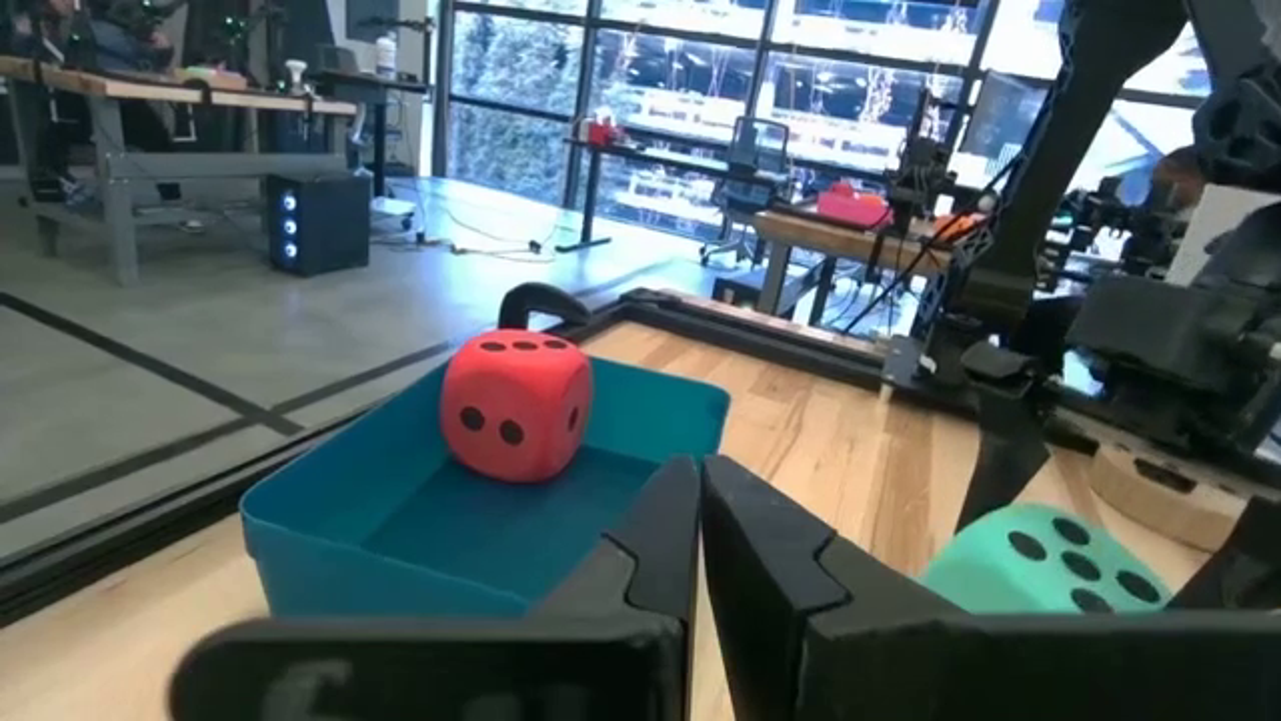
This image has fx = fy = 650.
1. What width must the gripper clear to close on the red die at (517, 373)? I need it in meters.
About 0.097 meters.
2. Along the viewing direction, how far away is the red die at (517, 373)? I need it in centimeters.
39.6 centimeters.
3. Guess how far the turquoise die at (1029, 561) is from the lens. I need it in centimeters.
Depth: 28.9 centimeters.
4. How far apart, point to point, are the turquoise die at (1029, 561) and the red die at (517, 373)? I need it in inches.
That's roughly 11.2 inches.
